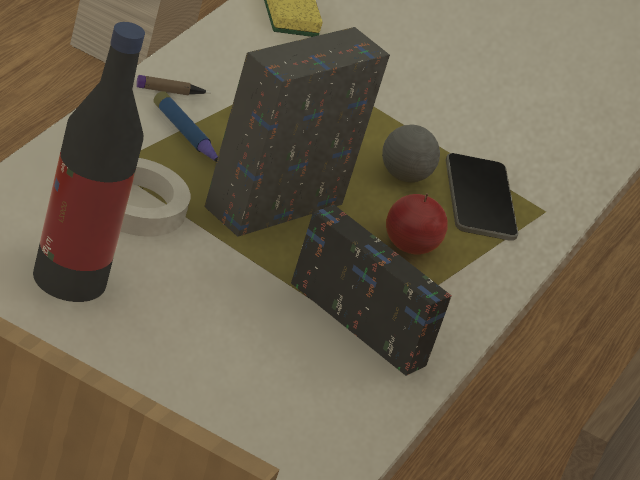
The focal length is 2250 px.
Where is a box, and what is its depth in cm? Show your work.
Pixel: (295, 129)
Endpoints: (262, 228), (324, 34)
Size in pixels = √((324 - 262)² + (228 - 34)²) = 204 px
True size ≈ 22.3 cm
Distance = focal length · true size / size in pixels = 2250 · 22.3 / 204 = 246.0 cm
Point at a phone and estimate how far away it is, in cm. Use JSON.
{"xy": [481, 197], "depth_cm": 261.3}
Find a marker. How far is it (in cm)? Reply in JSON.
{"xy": [185, 124], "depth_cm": 256.2}
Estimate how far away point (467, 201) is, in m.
2.60
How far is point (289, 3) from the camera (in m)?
2.84
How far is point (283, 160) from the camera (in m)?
2.41
